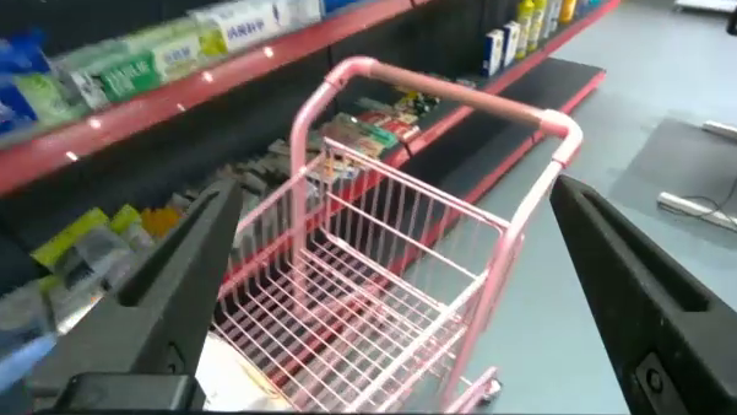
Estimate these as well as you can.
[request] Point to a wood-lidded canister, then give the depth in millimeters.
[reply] not in this picture
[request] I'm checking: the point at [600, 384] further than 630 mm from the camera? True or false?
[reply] true
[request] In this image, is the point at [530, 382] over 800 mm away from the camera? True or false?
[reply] true
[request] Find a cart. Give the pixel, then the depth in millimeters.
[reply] [451, 93], 627 mm
